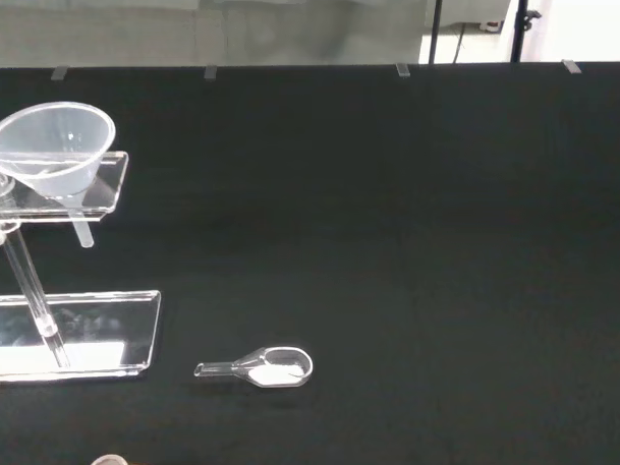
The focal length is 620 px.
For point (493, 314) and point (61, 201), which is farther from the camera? Point (493, 314)
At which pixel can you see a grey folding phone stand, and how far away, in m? Not visible
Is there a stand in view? Yes
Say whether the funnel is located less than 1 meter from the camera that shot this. Yes
